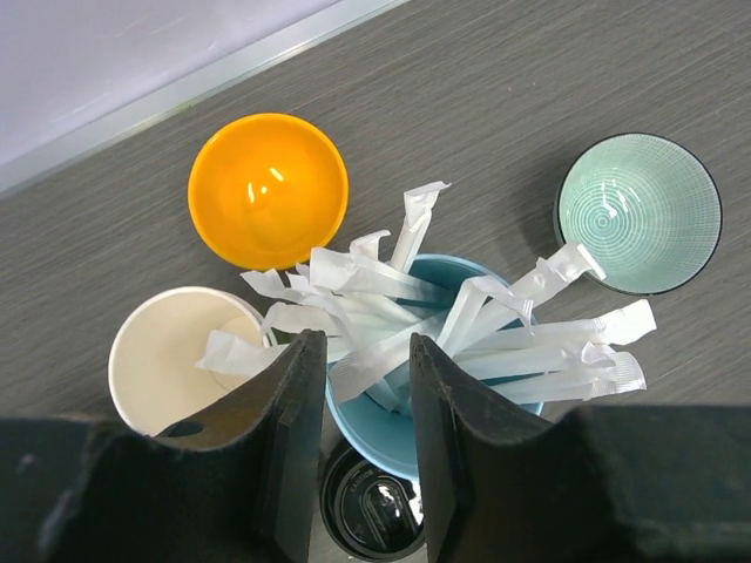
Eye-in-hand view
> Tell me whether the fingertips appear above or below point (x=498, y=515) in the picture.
Above.
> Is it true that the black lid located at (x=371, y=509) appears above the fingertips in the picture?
No.
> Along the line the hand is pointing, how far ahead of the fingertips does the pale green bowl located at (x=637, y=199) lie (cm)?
18.4 centimetres.
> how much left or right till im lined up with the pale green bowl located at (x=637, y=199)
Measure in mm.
Right 201 millimetres.
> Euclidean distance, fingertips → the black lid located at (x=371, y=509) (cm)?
21.4 centimetres.
